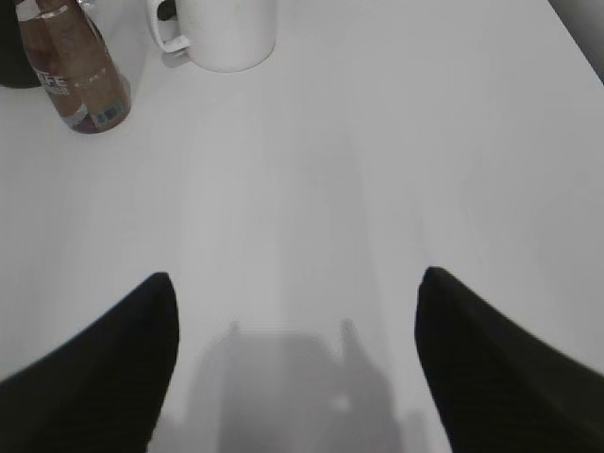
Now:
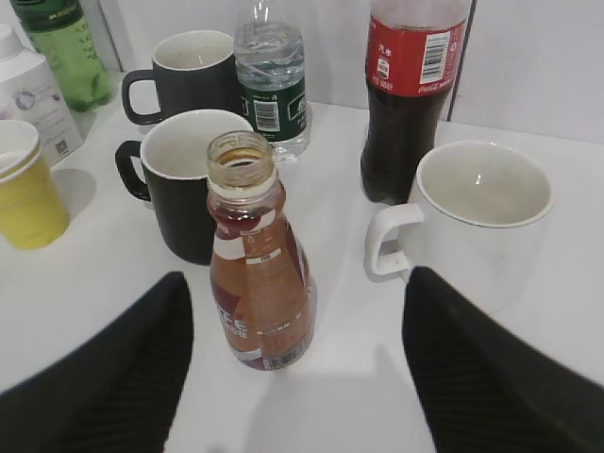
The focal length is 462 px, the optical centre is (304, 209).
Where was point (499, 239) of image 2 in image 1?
out of view
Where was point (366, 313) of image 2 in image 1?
[168, 86]
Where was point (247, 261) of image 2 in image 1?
[44, 16]
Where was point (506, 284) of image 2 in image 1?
[253, 34]
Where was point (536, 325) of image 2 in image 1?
[284, 65]
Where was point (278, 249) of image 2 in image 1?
[65, 5]
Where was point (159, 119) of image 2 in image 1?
out of view
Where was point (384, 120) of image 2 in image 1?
out of view
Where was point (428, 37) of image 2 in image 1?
out of view
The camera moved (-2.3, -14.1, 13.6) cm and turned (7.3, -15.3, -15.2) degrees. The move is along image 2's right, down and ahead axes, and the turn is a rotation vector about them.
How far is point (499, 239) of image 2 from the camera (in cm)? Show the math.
Same point in image 1: out of view, so can't triangulate
Depth: about 25.8 cm
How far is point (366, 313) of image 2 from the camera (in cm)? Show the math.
Same point in image 1: (168, 86)
Lens distortion: small
Corrected for the turn = (168, 86) rotated by (-7.3, 15.3, 15.2) degrees = (323, 136)
Shift in y = 136 - 313 = -177 px
Pixels from centre = 136 - 209 = -73 px
Depth = (focal length * move down - pixels from centre * move ahead) / shift = (462 * (-14.1) - (-73) * 13.6) / (-177) = (-6514.2 - (-992.8)) / (-177) = -5521.4 / (-177) = 31.2 cm
